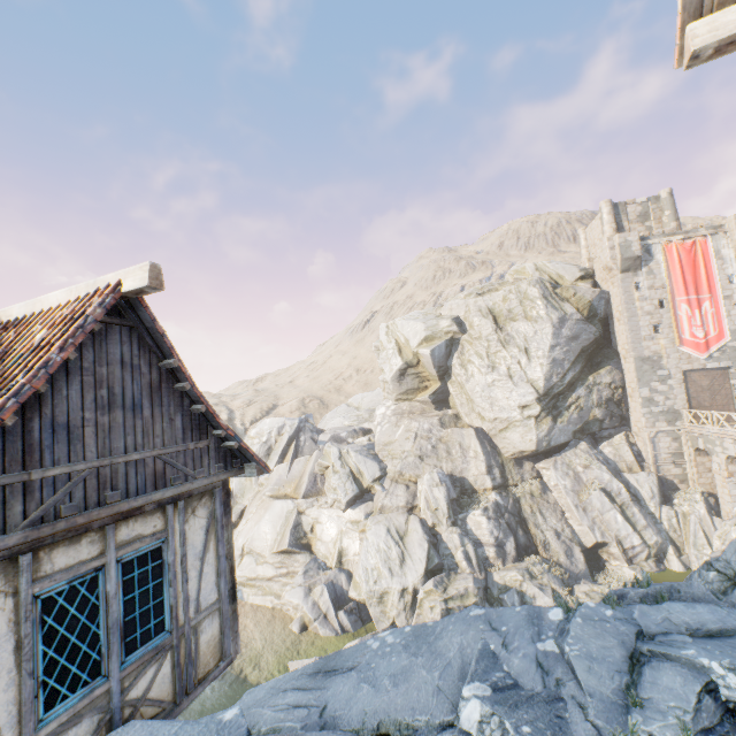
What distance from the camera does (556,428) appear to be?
2784 cm

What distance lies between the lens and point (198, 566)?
5789 millimetres

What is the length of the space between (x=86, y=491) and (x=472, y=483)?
87.5ft

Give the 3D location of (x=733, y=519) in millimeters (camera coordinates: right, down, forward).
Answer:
(10209, 4228, 10289)

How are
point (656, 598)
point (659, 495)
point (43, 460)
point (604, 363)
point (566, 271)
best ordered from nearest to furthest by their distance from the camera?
1. point (43, 460)
2. point (656, 598)
3. point (659, 495)
4. point (604, 363)
5. point (566, 271)

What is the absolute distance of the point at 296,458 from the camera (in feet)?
107

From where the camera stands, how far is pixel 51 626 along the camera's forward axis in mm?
3982

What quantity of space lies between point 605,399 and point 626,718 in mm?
29156

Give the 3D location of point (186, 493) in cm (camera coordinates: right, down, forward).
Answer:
(-281, 195, 570)

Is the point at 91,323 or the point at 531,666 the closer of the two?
the point at 91,323

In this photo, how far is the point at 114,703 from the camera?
14.5 feet

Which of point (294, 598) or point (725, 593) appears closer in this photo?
point (725, 593)

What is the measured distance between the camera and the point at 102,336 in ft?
15.4

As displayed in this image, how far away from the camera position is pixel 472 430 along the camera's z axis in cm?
3019

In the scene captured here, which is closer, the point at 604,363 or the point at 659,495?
the point at 659,495

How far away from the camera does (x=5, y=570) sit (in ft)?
12.1

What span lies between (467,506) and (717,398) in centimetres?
1957

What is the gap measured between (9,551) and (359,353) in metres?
69.3

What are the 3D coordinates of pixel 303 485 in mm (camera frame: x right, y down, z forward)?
(-5297, 9609, 30000)

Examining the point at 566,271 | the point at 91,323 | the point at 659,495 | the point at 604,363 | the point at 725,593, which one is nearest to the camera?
the point at 91,323

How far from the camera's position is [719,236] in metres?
26.9

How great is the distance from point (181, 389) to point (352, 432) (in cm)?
2950

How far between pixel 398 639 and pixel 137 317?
258 inches
